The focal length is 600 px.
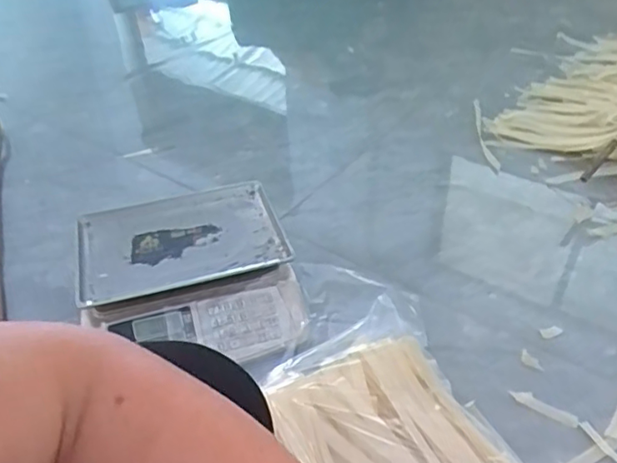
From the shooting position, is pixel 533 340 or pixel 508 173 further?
pixel 508 173

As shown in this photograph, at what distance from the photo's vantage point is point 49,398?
245 millimetres

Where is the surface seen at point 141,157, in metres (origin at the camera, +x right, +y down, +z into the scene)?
(-0.407, -0.180, 1.455)

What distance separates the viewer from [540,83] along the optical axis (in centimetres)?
166.1

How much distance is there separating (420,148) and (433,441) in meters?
0.870

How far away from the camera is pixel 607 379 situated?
89.1cm

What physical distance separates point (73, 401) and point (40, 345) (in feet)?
0.098

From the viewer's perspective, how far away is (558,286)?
40.54 inches

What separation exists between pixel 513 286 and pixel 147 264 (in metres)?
0.623

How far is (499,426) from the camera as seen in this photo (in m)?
0.827

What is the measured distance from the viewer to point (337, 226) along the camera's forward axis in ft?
3.942

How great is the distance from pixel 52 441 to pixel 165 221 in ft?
2.887

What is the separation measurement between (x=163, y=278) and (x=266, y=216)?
0.223 metres

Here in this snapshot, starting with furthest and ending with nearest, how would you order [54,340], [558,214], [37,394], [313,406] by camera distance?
[558,214]
[313,406]
[54,340]
[37,394]

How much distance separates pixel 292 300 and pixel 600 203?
69.7 cm

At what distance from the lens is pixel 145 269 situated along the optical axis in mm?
974

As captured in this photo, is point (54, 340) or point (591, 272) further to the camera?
point (591, 272)

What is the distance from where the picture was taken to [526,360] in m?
0.919

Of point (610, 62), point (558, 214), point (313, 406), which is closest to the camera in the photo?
point (313, 406)

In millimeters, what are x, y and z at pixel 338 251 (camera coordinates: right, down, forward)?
(55, 38, 1114)

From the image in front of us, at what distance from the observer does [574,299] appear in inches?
39.55

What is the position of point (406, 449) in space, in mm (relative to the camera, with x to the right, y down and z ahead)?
(108, 241, 661)

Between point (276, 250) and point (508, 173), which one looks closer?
point (276, 250)
